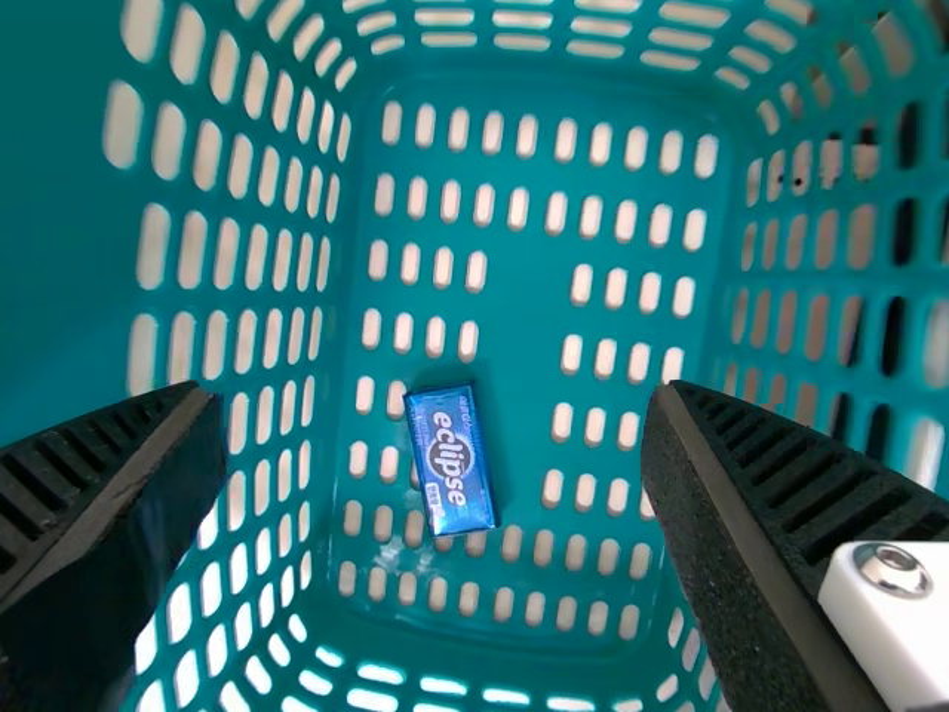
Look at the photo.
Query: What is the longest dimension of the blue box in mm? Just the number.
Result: 75
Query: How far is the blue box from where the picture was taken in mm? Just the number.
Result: 297
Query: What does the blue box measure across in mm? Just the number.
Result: 35
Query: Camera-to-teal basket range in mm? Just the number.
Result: 266
